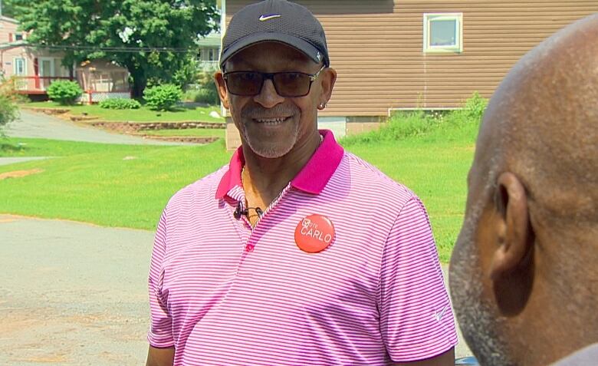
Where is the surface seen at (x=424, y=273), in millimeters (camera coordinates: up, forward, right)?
(-272, 2740, 377)

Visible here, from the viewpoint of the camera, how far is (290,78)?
120 inches

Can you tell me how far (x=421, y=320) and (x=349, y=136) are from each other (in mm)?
21847

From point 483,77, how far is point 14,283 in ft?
61.5

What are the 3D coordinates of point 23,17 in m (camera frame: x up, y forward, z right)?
(10.12, 55.72, -16.85)

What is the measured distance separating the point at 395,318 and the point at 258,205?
624 mm

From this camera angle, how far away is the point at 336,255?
2.71m

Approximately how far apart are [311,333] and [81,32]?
54.4 metres

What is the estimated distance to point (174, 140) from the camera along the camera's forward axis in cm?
4078

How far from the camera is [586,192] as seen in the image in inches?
44.7

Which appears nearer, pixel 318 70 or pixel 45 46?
pixel 318 70

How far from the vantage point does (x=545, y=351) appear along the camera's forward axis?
121 centimetres

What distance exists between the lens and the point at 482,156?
1.29 m

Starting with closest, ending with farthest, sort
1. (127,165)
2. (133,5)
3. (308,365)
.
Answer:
(308,365)
(127,165)
(133,5)

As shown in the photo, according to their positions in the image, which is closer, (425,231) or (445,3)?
(425,231)

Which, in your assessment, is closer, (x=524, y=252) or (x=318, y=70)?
(x=524, y=252)

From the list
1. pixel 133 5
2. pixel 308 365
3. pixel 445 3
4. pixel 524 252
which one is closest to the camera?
pixel 524 252

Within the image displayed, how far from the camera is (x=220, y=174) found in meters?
3.19

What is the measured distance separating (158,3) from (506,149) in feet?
178

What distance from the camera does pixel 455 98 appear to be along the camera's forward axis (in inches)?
1019

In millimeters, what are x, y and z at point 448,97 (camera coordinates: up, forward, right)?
(2434, 25844, 4227)

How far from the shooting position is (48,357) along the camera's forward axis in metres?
6.85

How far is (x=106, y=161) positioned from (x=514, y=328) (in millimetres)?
22741
